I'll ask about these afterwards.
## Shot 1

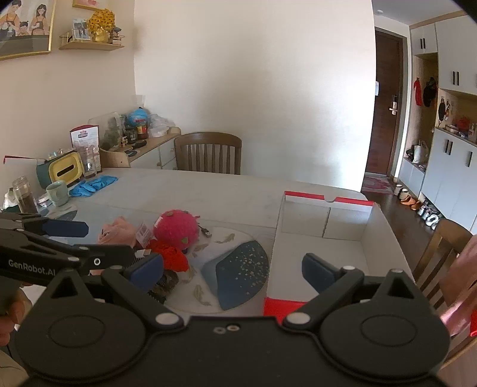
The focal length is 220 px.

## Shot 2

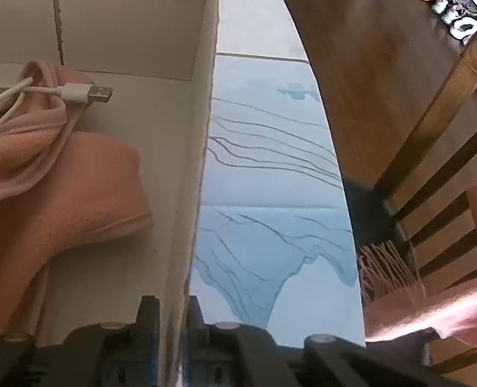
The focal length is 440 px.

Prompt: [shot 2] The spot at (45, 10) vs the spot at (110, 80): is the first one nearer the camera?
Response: yes

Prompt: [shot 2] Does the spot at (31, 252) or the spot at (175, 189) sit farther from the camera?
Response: the spot at (175, 189)

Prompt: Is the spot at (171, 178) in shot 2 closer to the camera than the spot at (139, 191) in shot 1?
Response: yes

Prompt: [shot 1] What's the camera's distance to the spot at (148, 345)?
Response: 4.2 centimetres

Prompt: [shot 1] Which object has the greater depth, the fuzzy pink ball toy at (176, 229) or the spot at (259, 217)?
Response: the spot at (259, 217)

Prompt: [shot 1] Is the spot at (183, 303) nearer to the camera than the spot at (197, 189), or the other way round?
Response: the spot at (183, 303)

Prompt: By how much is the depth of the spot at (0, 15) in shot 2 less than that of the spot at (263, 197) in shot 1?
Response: 36.2 centimetres

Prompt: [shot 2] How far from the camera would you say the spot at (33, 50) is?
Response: 30.4 centimetres

